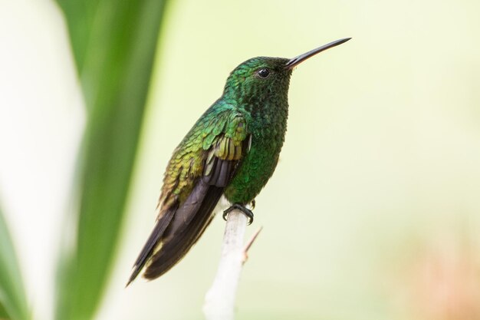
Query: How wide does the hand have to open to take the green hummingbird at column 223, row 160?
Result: 26 mm
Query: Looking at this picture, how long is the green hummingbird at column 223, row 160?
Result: 92 mm
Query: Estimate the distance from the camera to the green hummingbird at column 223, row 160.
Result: 235 mm
